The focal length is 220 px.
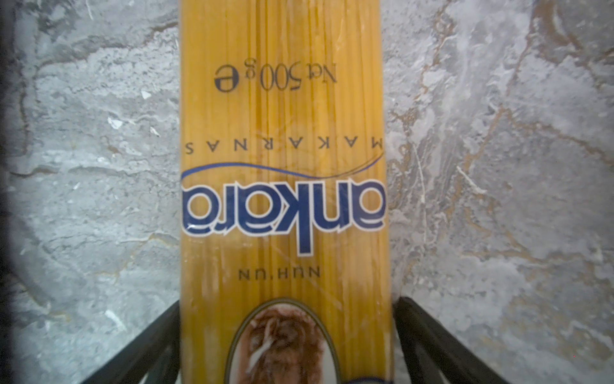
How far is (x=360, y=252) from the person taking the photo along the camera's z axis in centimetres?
7.4

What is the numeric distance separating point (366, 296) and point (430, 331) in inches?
1.01

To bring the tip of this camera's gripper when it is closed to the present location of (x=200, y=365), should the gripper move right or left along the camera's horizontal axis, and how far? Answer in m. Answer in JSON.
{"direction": "left", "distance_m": 0.029}

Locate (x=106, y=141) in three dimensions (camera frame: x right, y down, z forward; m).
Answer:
(-0.089, -0.021, 0.103)

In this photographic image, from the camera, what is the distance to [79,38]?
105mm

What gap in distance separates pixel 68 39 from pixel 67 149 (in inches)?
2.04

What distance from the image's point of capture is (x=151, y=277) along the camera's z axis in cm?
10.0

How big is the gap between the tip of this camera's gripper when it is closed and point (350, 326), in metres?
0.031

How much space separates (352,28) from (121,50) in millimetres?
109

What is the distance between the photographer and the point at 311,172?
0.247 ft

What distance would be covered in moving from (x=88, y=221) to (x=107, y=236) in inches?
0.47

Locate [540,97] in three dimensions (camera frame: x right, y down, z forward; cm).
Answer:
(11.7, -4.0, 10.0)

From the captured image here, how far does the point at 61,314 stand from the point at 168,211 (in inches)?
2.63

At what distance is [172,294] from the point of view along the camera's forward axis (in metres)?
0.099

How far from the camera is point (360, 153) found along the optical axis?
3.02 inches

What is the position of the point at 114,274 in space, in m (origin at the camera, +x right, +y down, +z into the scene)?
(-0.082, 0.038, 0.100)

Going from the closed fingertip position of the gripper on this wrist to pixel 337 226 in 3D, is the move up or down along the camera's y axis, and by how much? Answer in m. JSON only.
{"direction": "up", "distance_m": 0.038}

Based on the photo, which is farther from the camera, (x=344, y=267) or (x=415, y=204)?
(x=415, y=204)

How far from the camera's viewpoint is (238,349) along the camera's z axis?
7.1 centimetres

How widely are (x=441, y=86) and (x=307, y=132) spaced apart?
7.5 cm

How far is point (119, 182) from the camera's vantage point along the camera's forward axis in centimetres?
10.2

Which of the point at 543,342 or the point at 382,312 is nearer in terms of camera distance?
the point at 382,312

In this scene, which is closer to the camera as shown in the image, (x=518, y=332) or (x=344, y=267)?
(x=344, y=267)

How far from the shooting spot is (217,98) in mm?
77

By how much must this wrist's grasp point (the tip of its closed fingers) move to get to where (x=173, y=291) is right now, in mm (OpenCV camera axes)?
(-53, -6, 5)
